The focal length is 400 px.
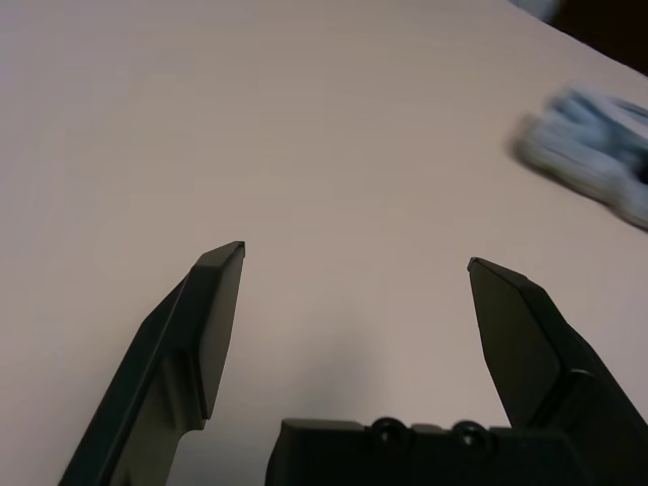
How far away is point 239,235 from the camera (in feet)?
0.78

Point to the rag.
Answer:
[592,152]
